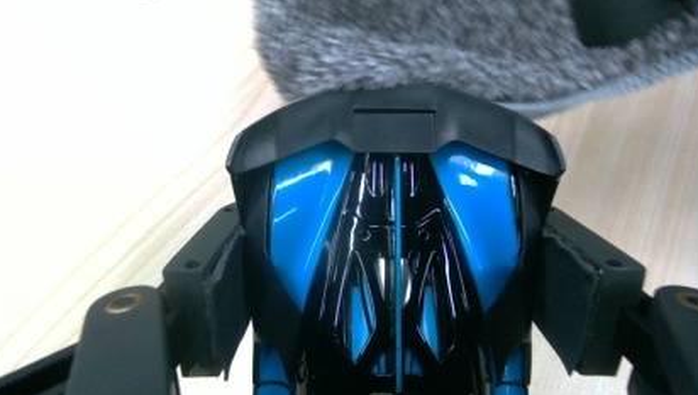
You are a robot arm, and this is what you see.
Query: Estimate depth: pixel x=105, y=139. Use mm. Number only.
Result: 210
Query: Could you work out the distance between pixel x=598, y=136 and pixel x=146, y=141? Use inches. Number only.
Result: 10.7
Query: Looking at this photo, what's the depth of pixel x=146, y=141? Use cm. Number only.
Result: 21.1
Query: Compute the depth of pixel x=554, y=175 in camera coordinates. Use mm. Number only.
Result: 72
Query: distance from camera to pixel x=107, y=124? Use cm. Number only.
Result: 21.5
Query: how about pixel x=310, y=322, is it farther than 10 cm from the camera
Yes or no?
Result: No
